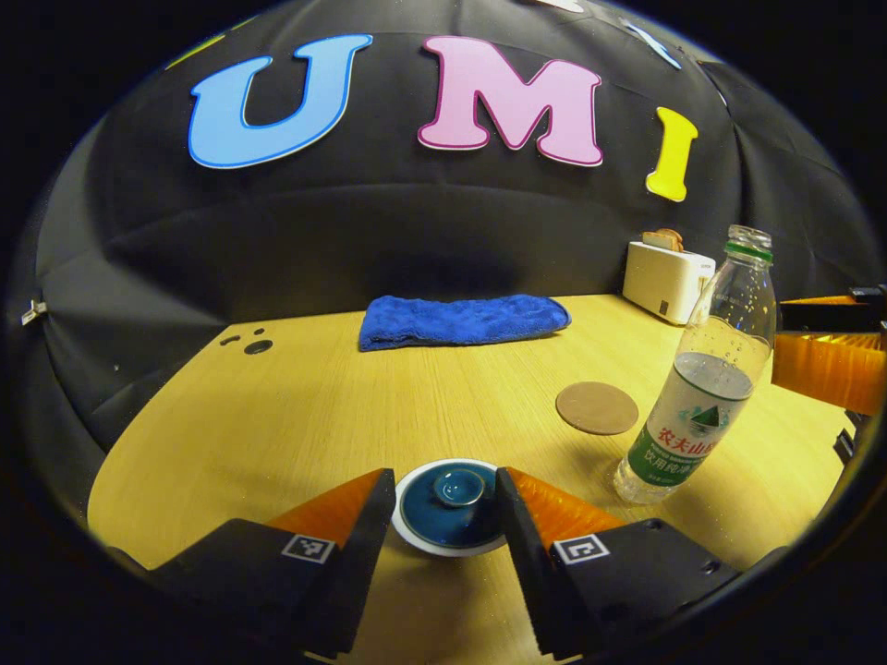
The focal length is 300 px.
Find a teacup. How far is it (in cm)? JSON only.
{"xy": [448, 508], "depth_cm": 13.3}
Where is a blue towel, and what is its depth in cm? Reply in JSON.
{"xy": [462, 320], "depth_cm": 48.1}
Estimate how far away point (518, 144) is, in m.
0.372
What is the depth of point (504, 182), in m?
0.420
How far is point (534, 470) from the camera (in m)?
0.213
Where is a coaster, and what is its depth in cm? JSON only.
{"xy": [597, 407], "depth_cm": 27.5}
